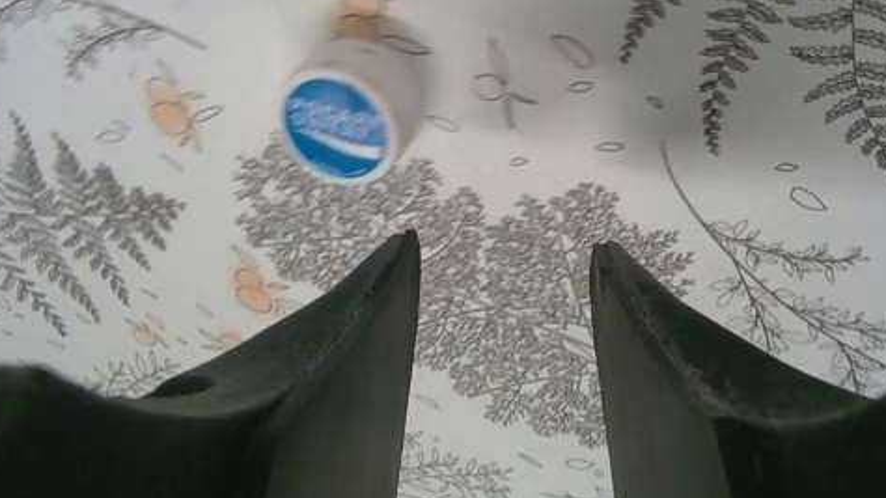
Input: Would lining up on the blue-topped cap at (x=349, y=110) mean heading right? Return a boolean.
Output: false
